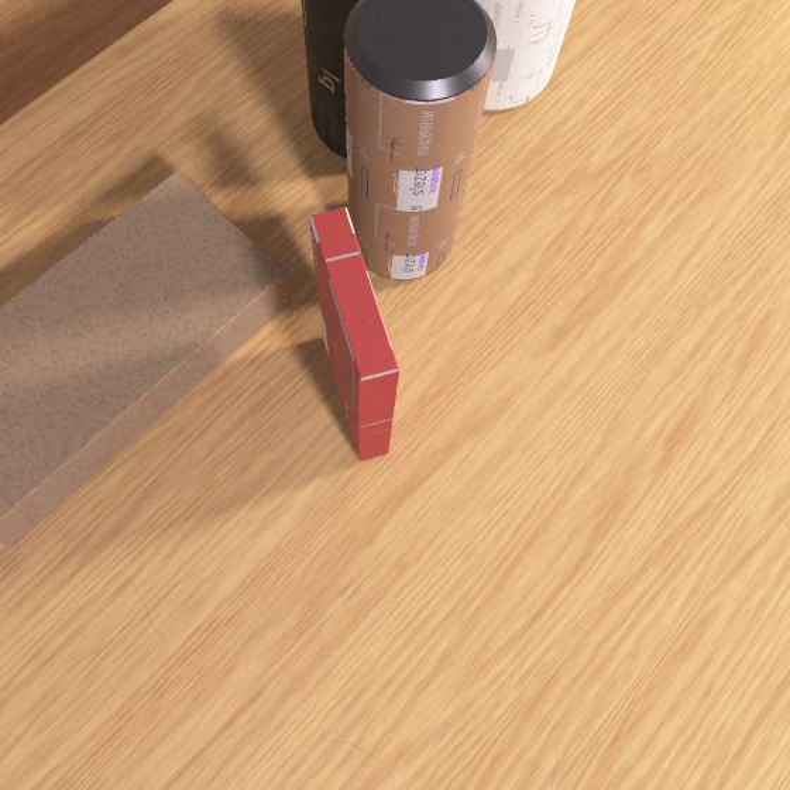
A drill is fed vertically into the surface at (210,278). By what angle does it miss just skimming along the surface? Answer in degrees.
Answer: 90 deg
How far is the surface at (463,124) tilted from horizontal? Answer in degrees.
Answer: 90 deg
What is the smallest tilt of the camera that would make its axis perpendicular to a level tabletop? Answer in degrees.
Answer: 20 deg
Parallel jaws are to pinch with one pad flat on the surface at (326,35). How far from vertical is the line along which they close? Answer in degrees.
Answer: 90 deg
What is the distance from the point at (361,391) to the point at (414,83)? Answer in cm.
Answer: 10 centimetres
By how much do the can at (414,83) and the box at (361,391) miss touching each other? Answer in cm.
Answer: 3 centimetres
